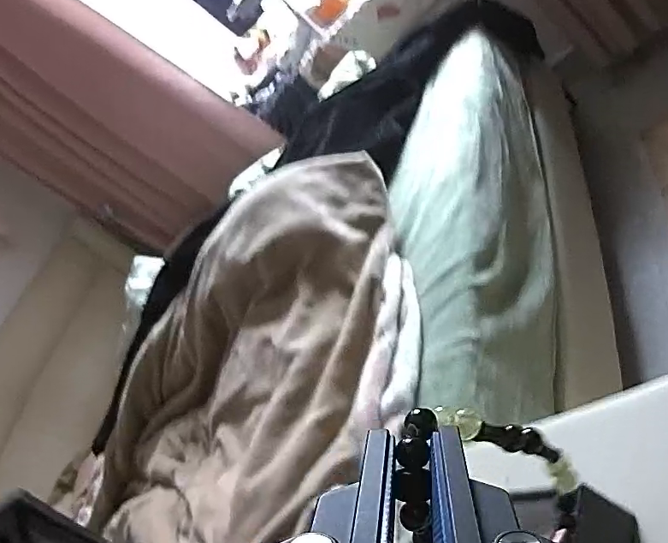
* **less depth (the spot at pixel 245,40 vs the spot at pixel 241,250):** the spot at pixel 241,250
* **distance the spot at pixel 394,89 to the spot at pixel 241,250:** 1.8ft
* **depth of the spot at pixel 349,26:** 5.2ft
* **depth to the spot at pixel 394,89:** 3.5ft
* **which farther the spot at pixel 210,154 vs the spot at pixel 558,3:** the spot at pixel 210,154
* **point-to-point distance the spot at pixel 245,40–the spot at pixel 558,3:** 5.6ft
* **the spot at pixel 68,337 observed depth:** 7.1ft
